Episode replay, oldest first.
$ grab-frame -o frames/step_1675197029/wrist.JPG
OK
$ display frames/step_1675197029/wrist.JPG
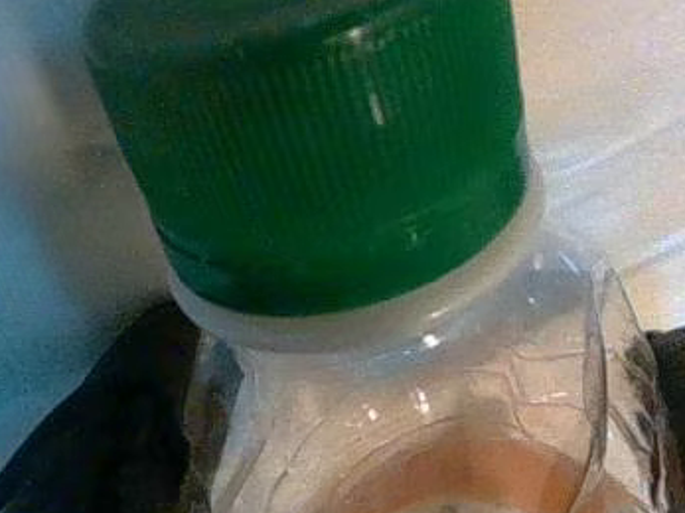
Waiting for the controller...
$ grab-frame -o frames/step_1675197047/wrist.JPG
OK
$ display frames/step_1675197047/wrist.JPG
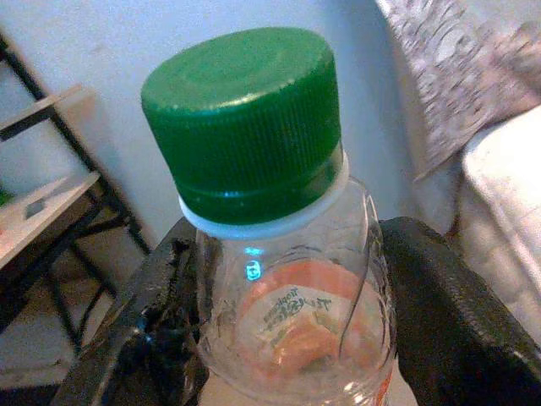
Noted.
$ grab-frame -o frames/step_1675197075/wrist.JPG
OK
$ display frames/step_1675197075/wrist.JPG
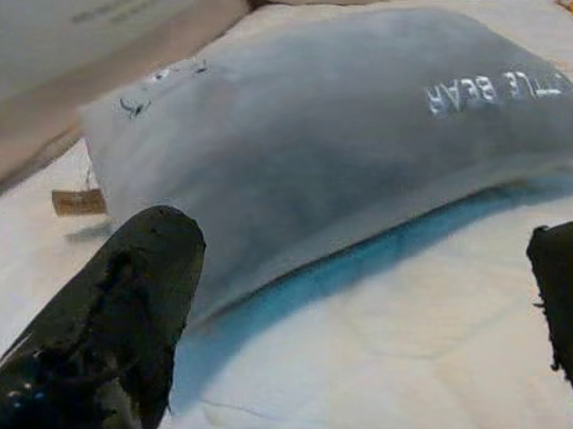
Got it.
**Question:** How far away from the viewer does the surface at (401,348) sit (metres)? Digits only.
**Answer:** 0.323

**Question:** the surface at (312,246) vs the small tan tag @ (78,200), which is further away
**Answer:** small tan tag @ (78,200)

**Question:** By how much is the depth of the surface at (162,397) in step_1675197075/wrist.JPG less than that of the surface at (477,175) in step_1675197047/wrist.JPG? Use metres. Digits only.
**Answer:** 0.393

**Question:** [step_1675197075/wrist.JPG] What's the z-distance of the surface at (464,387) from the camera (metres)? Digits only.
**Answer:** 0.297

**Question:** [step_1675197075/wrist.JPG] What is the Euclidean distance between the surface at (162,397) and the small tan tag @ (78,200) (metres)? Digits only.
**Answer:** 0.382

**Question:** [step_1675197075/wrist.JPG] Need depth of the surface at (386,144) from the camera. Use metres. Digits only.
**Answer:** 0.330

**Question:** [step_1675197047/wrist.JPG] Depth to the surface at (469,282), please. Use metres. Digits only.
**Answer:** 0.063

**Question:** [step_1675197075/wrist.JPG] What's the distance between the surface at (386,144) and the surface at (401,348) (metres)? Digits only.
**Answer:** 0.134

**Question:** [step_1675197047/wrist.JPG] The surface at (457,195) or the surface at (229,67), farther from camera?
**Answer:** surface at (457,195)

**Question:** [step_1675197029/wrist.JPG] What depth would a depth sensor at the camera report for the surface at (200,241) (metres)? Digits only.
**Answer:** 0.062

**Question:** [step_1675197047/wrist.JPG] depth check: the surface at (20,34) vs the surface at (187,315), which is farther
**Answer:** surface at (20,34)

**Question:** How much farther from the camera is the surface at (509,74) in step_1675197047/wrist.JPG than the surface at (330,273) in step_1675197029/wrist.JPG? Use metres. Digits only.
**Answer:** 0.428

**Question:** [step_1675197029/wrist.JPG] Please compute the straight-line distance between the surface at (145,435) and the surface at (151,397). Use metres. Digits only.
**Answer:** 0.004

